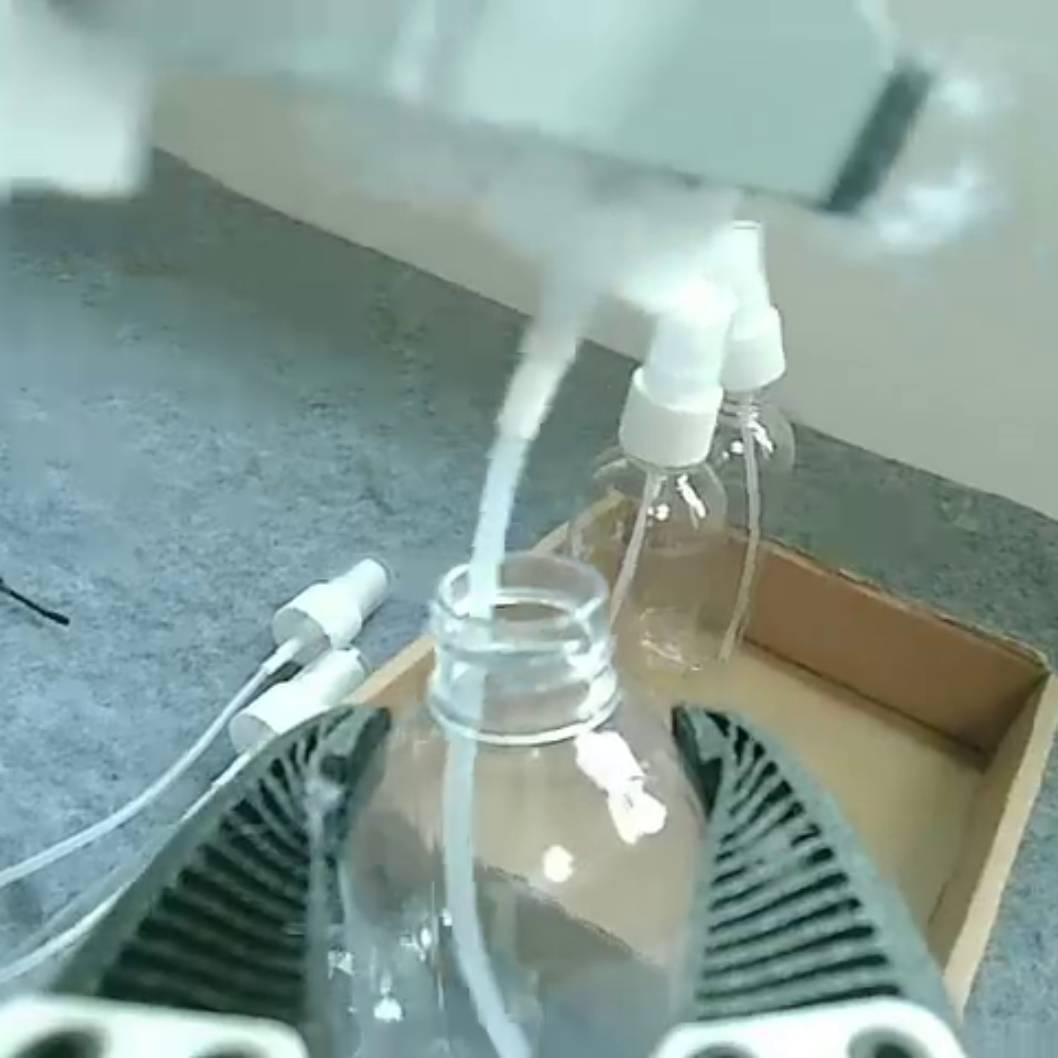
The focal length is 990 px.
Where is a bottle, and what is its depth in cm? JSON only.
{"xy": [587, 825], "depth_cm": 10.2}
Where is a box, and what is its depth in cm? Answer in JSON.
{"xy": [920, 715], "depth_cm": 31.6}
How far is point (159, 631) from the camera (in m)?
0.31
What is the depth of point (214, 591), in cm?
33.1
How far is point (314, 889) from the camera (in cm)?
9.4
